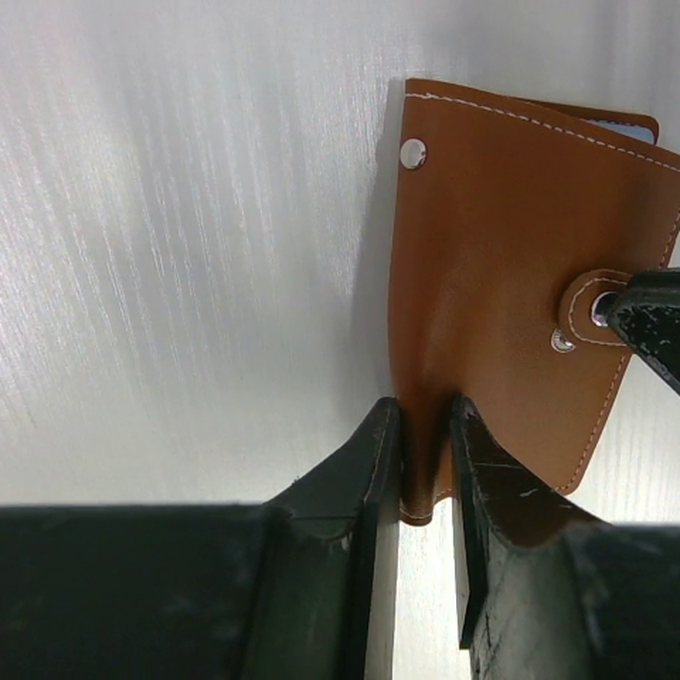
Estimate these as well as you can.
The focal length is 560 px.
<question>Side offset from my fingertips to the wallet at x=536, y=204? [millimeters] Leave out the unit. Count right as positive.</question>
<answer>26</answer>
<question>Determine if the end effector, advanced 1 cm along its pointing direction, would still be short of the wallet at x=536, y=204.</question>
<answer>Yes</answer>
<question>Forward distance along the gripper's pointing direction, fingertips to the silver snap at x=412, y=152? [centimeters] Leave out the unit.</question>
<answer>2.9</answer>
